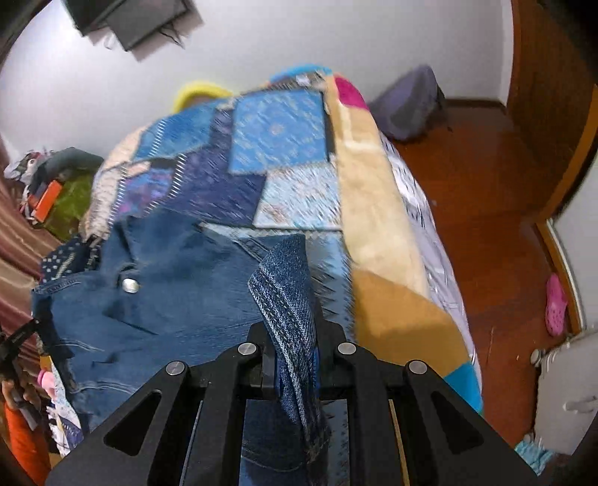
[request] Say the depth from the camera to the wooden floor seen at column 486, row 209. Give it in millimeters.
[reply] approximately 720 millimeters
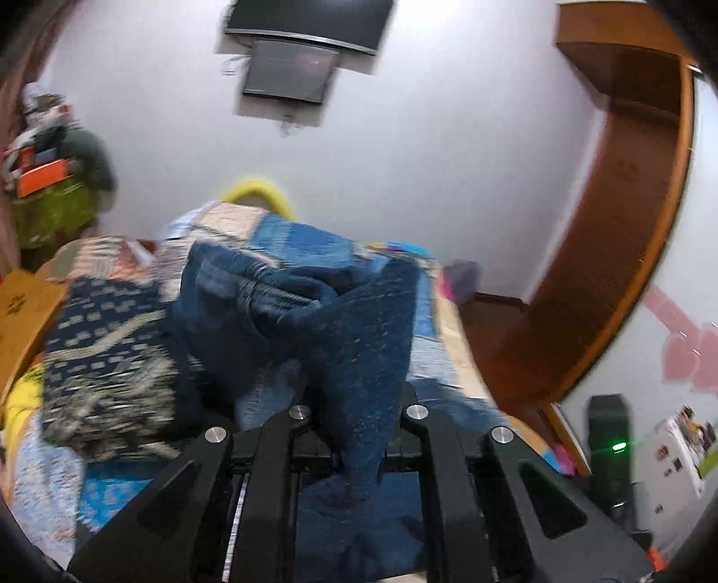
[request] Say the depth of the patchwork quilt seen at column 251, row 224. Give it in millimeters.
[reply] approximately 598 millimeters
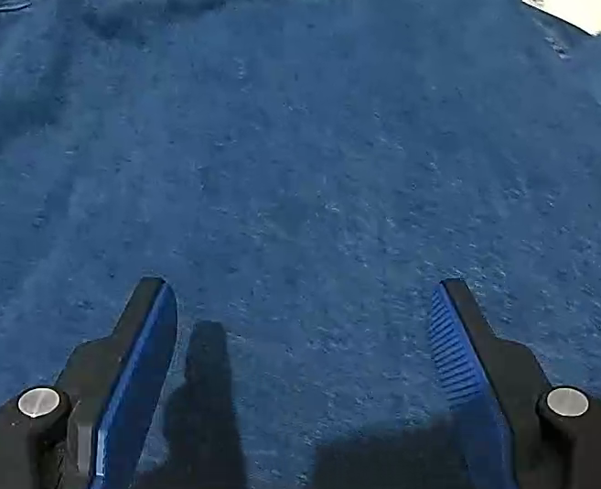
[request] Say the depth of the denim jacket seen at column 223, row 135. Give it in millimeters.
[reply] approximately 176 millimeters
